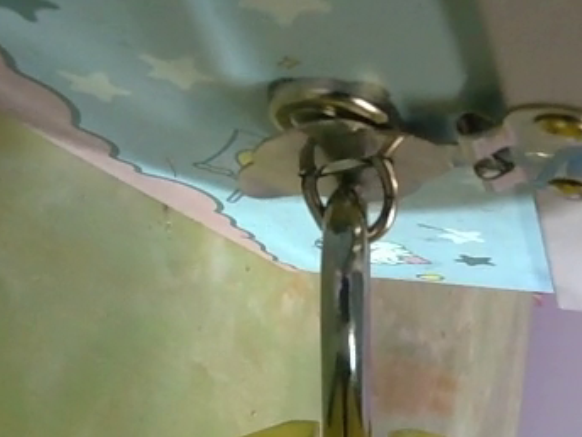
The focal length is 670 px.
> Give the 3D distance separating the point at (379, 207) and the point at (491, 390). Reply in plain English.
A straight line from the point at (379, 207) to the point at (491, 390) would be 39.0 cm long.
> Give the 3D distance separating the point at (467, 403) and the point at (286, 388). Reply in plain English.
A straight line from the point at (467, 403) to the point at (286, 388) would be 23.5 cm long.
> Give the 3D distance separating the point at (220, 73) and the point at (457, 326). Reply in plain English.
A straight line from the point at (220, 73) to the point at (457, 326) would be 28.1 cm long.
> Checking: how far is the point at (220, 73) from my camera right now? Reply in plain English.
The point at (220, 73) lies at roughly 6.4 cm from the camera.
